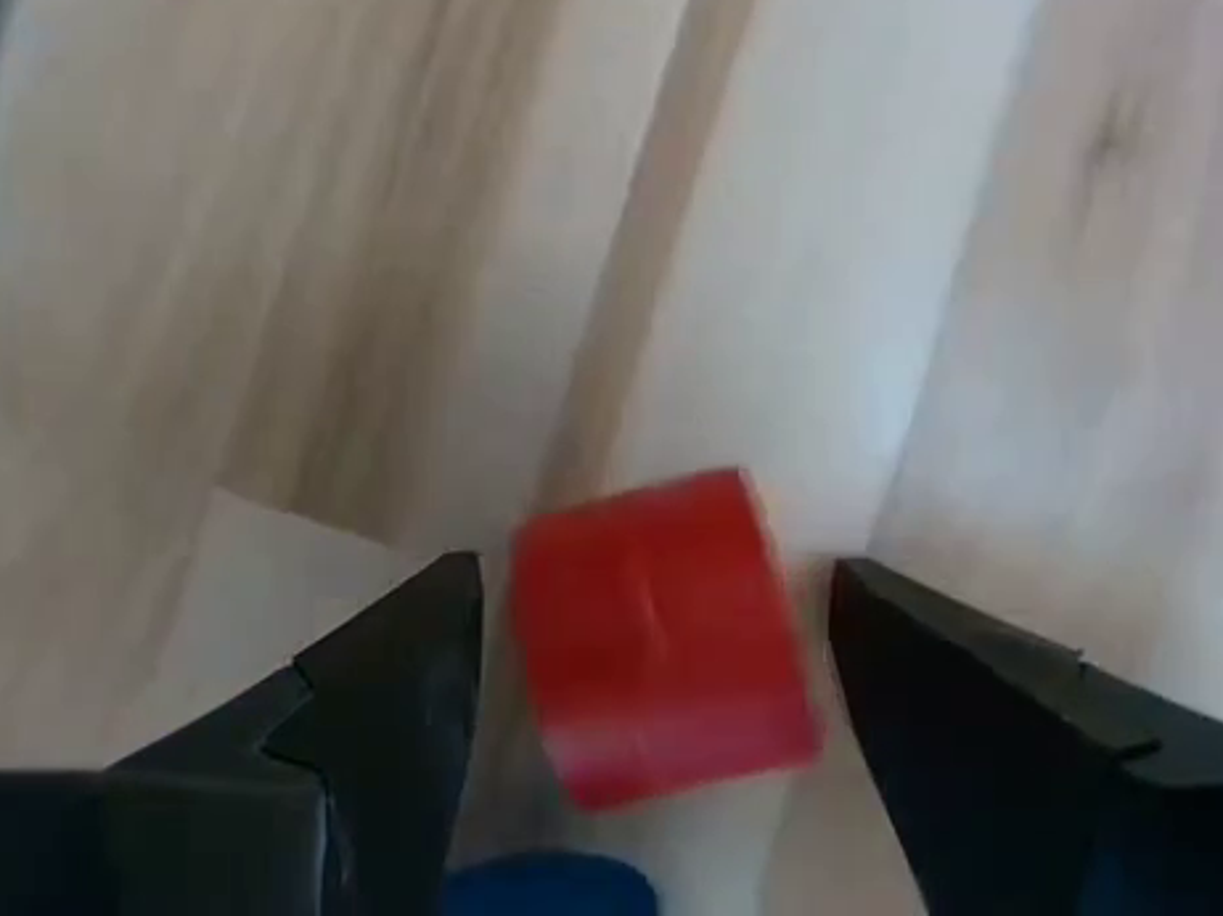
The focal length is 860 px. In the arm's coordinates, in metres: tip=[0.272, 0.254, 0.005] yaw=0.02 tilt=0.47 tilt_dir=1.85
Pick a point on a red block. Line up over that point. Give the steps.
Red block: pixel (665, 634)
Spot straight below the gripper: (662, 590)
Error right in the image ~ 0.001 m
Error up in the image ~ -0.004 m
Image right, in the arm's axes = (cos(yaw), sin(yaw)) = (cos(0.02), sin(0.02)) = (1.000, 0.020)
Image up, in the arm's axes = (-sin(yaw), cos(yaw)) = (-0.020, 1.000)
Move = error right * image right + error up * image up = 0.001 * (1.000, 0.020) + (-0.004) * (-0.020, 1.000) = (0.001, -0.004) m
Target = tip + move = (0.272, 0.254) + (0.001, -0.004) = (0.273, 0.250) m
Distance to move = sqrt(0.001**2 + (-0.004)**2) = 0.004 m
Lined up before moving (within 0.02 m)? 0.004 < 0.02, so yes
